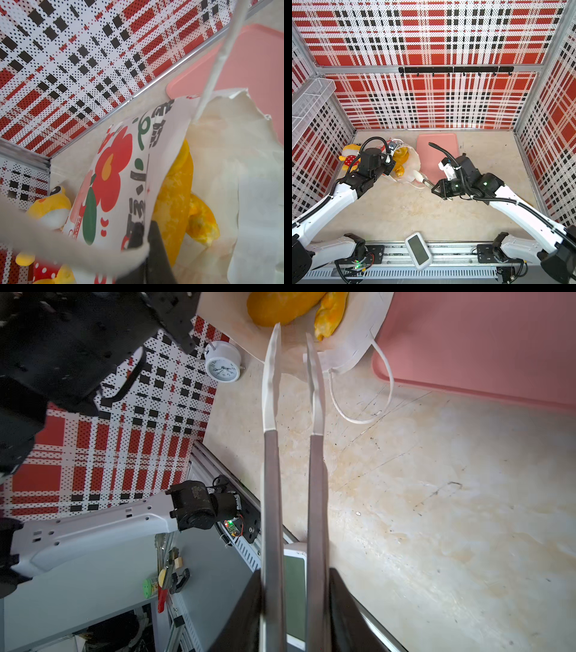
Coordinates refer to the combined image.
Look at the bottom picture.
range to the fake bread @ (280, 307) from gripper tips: 0.300 m
